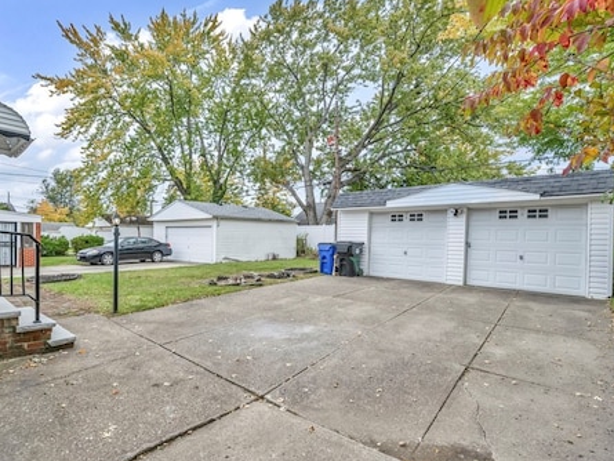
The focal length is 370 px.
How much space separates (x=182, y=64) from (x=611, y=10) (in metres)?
21.7

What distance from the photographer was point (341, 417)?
2.81 meters

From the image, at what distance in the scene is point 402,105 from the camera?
18536 millimetres

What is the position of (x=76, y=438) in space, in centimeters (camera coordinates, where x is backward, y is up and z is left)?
(-227, -140, 156)

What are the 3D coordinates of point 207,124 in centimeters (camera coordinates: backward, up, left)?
(-2222, 654, 627)

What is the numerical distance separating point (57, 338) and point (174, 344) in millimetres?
1304

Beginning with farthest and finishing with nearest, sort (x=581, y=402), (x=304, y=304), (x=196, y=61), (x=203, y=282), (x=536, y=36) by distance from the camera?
(x=196, y=61)
(x=203, y=282)
(x=304, y=304)
(x=581, y=402)
(x=536, y=36)

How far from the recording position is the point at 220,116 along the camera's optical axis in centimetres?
2195

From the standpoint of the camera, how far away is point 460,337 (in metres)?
5.07

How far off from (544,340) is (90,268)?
45.2 feet

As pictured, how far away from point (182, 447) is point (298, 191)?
73.3 feet

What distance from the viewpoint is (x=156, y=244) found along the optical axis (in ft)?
52.9

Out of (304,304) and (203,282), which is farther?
(203,282)

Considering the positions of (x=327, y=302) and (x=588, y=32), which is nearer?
(x=588, y=32)

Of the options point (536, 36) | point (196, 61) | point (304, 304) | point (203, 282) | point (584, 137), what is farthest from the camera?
point (196, 61)

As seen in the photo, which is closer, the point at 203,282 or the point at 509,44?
the point at 509,44

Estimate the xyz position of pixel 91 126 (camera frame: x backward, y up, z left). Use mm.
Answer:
(-18385, 5571, 11548)

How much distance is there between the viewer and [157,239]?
18.3m

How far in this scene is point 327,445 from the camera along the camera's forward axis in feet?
7.95

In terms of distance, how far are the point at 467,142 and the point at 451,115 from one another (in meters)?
2.19

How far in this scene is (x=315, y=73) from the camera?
19.5m

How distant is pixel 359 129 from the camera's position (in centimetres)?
2093

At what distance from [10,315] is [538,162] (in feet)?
67.8
